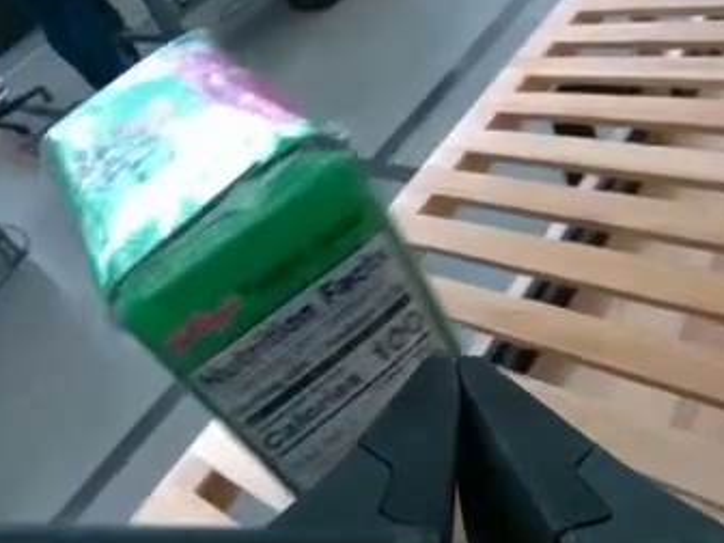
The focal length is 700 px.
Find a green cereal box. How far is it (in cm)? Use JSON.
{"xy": [248, 307], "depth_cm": 10.1}
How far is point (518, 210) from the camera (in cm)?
26.2
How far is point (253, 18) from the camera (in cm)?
359.8
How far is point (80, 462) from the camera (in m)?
1.764
